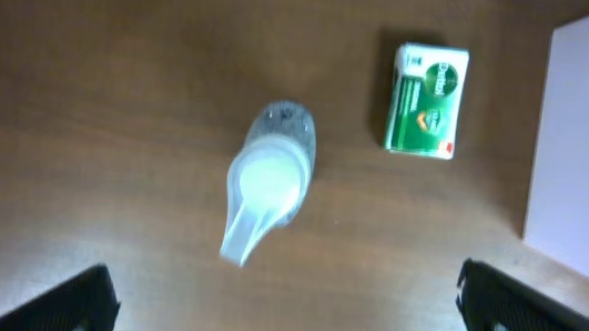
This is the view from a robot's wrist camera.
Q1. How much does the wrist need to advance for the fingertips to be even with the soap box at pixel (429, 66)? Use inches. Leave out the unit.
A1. 8.7

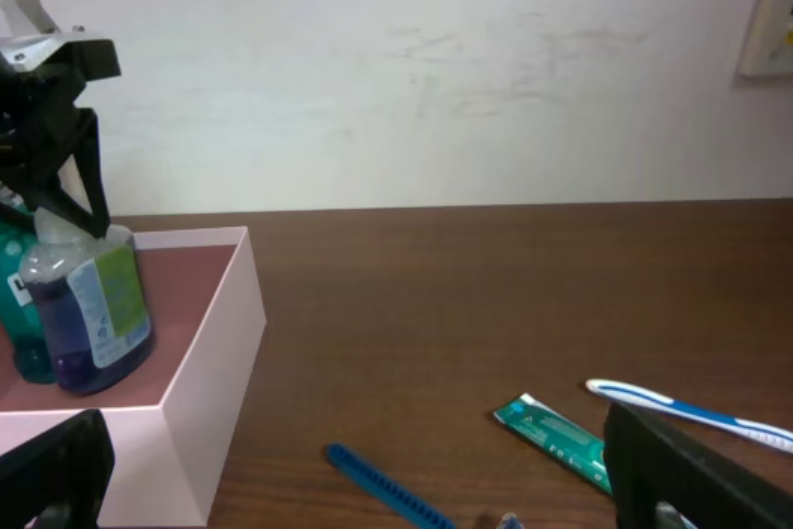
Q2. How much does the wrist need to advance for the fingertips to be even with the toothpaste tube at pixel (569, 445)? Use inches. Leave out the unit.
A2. 5.3

